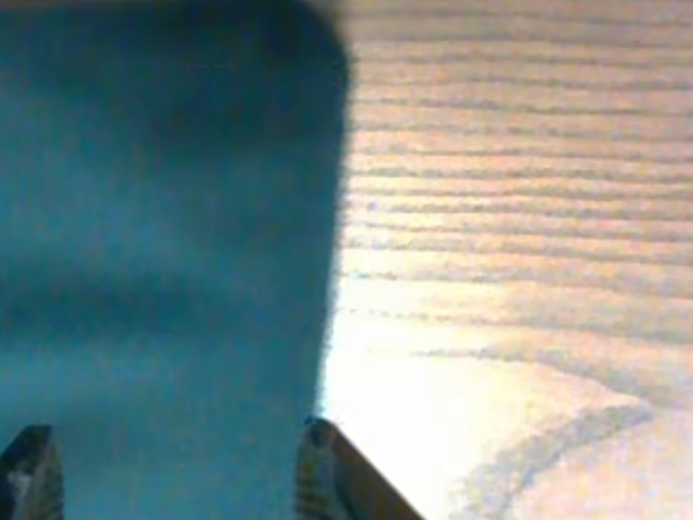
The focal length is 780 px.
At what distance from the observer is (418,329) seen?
207mm

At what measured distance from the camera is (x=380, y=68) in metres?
0.186

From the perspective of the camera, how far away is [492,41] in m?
0.190

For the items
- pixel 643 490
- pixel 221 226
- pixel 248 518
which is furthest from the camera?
pixel 643 490

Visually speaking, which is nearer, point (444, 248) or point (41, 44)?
point (41, 44)

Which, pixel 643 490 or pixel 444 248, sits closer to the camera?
pixel 444 248

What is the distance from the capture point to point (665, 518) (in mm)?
239

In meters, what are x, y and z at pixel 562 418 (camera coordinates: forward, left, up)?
(0.224, -0.054, -0.041)

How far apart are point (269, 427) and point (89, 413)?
0.154 feet

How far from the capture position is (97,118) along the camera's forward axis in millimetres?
171

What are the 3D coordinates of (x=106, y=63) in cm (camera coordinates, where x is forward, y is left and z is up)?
(16.9, 5.4, 4.5)

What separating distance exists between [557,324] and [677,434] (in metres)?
0.047

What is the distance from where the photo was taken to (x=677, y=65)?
0.663ft

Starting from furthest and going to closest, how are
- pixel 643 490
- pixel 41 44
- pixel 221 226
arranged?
1. pixel 643 490
2. pixel 221 226
3. pixel 41 44

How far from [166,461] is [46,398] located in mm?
36

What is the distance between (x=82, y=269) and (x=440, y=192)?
89mm

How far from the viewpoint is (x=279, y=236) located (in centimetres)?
19.2

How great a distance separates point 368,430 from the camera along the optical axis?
21.3 cm

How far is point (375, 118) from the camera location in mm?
189

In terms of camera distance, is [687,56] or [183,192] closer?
[183,192]

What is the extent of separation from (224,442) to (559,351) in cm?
8.9

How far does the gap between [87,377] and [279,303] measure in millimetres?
52

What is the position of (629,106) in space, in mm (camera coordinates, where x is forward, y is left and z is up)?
(202, -66, 37)
